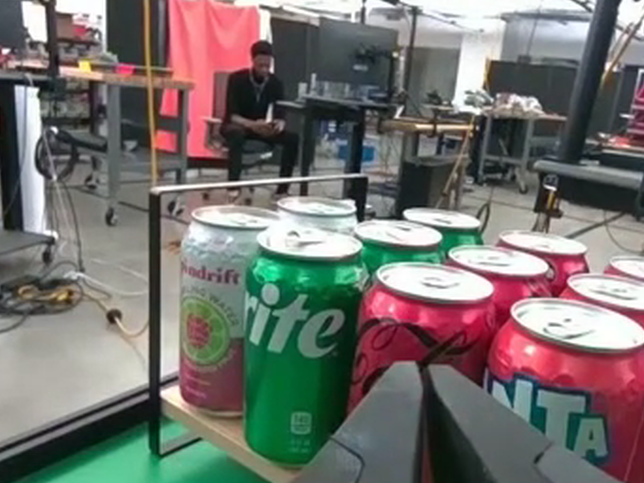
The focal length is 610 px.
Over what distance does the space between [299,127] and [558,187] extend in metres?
3.841

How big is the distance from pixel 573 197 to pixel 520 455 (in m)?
1.207

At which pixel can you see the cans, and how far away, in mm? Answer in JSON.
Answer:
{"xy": [423, 325], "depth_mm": 259}

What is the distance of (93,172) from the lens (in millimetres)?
4910

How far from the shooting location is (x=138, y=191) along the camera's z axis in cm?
495.7

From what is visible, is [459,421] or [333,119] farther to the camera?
[333,119]

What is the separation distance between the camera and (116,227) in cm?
418.2

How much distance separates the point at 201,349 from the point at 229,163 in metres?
4.921

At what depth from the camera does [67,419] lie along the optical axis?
41.8cm

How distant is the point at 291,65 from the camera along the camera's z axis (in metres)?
4.753

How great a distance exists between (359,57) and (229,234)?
431.5 centimetres

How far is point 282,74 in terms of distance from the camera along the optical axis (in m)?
4.898

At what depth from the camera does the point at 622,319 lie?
24.9 cm

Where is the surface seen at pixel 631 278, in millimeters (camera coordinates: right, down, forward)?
(174, 20, 330)

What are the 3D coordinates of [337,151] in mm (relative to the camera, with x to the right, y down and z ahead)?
(142, -782, 5449)

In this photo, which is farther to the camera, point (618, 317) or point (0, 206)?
point (0, 206)

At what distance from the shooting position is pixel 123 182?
4953 millimetres

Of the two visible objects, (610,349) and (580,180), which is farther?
(580,180)
